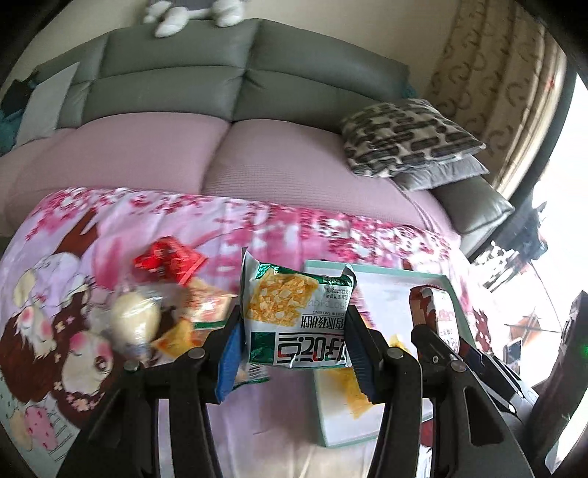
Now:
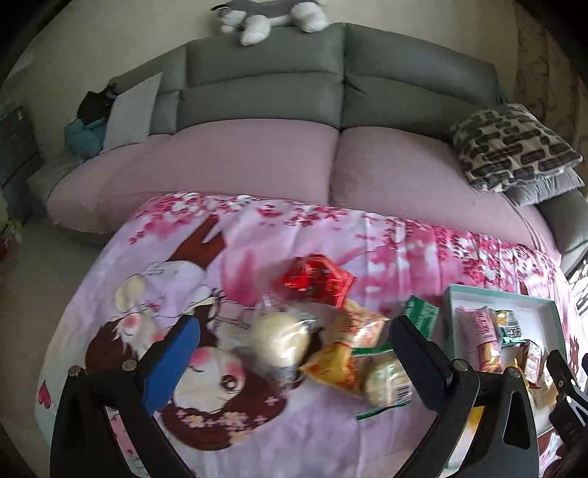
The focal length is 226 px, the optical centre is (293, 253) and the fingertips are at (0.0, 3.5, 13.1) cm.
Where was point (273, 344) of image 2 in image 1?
[122, 322]
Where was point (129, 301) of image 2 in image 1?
[24, 295]
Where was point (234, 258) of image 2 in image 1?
[104, 247]
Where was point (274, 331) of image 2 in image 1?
[123, 310]
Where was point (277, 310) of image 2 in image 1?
[130, 290]
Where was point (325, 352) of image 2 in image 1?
[170, 327]
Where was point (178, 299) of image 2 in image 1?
[60, 289]
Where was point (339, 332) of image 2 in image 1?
[182, 308]
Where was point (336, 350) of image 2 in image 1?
[178, 325]
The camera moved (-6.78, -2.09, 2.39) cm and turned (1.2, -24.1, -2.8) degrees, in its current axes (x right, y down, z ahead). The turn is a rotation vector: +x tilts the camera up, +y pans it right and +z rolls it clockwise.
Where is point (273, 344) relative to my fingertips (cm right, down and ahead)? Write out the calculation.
Match in image 1: (122, 322)
Lens distortion: too large to triangulate
Depth by eye ~ 19.2 cm
Right of the camera ~ -1.8 cm
Down from the camera ~ 8.2 cm
From the fingertips = (right, down, depth) - fingertips = (-1.8, 8.2, 19.2) - (0.0, 3.5, 13.1) = (-1.8, 4.7, 6.1) cm
Between the fingers? no
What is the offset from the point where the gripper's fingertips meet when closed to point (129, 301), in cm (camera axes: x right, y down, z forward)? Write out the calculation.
Match in image 1: (24, 295)
Lens distortion: too large to triangulate
Depth by eye ~ 25.6 cm
Right of the camera ~ -23.5 cm
Down from the camera ~ 6.9 cm
From the fingertips = (right, down, depth) - fingertips = (-23.5, 6.9, 25.6) - (0.0, 3.5, 13.1) = (-23.5, 3.4, 12.5) cm
Between the fingers? no
